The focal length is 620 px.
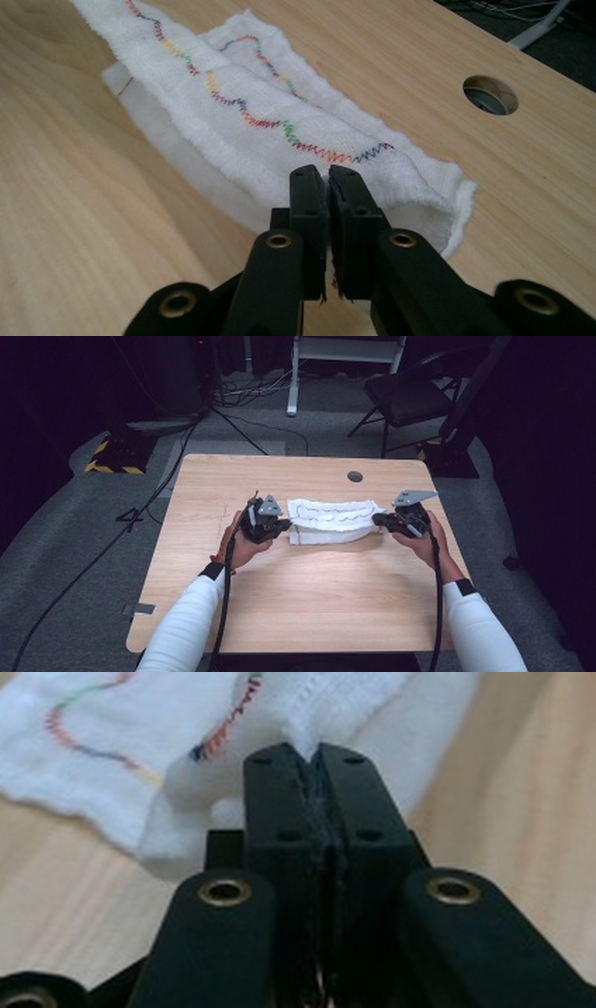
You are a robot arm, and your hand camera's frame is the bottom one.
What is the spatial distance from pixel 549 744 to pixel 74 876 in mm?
166

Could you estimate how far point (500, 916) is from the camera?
0.239 feet

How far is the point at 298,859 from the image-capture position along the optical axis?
83 mm

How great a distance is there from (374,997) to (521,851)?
0.12 meters

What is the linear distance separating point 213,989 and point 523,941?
3.4 cm

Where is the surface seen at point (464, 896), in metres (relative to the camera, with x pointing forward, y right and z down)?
(0.077, 0.020, 0.007)

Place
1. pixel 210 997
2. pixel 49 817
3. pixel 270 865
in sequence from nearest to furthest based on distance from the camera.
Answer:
pixel 210 997, pixel 270 865, pixel 49 817

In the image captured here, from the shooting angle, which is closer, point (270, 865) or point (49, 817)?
point (270, 865)

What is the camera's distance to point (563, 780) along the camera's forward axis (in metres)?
0.21

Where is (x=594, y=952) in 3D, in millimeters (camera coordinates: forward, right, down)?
(180, 84, 32)

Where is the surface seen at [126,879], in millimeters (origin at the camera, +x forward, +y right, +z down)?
(191, -55, 12)

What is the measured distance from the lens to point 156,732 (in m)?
0.22

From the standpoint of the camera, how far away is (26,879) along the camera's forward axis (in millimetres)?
191

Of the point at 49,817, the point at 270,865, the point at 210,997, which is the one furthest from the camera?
the point at 49,817

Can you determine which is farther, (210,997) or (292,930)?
(292,930)

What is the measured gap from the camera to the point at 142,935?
0.18 m

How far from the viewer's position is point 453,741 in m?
0.22

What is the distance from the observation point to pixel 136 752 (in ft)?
0.70

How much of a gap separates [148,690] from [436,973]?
0.19 m

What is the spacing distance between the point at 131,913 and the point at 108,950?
13 mm

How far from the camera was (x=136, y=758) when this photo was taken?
8.41 inches

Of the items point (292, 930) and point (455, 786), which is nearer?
point (292, 930)

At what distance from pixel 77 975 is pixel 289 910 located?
0.12 meters
